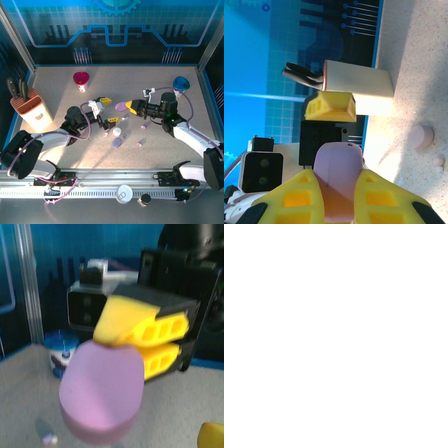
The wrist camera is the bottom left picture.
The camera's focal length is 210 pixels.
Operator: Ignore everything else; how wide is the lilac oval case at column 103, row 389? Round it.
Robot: 4 cm
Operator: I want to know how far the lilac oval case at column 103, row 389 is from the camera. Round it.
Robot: 10 cm
